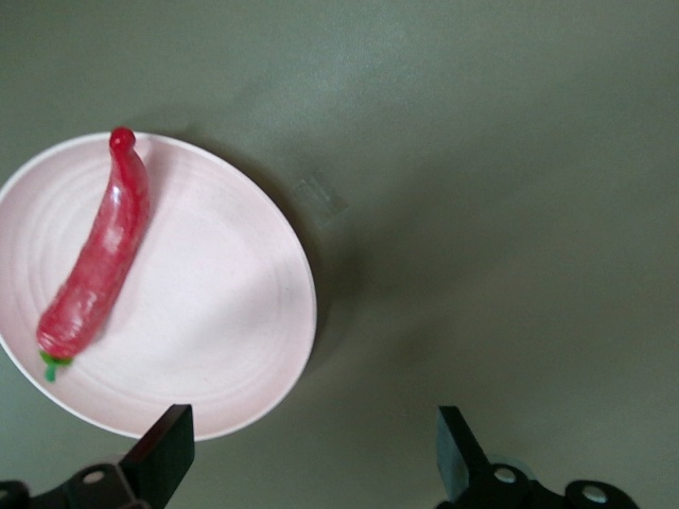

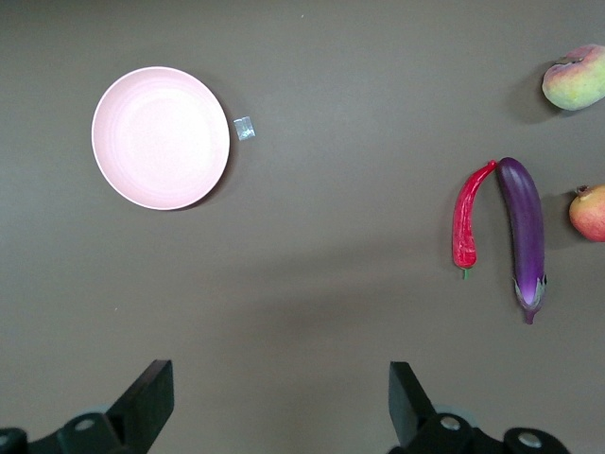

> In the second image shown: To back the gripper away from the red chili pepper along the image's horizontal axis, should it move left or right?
left
